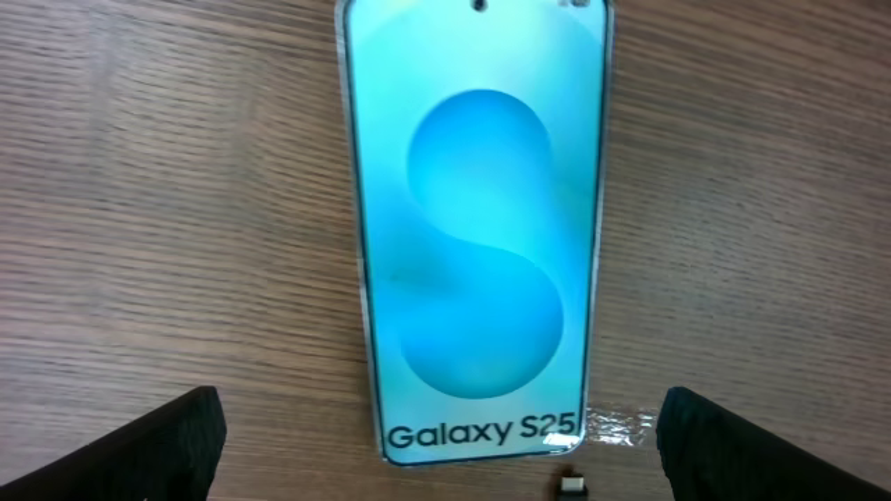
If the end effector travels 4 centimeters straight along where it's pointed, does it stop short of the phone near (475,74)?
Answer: Yep.
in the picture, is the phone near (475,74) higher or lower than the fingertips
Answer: Higher.
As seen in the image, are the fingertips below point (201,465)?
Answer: Nope.
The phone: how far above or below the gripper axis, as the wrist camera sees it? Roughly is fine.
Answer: Up: 6 centimeters.
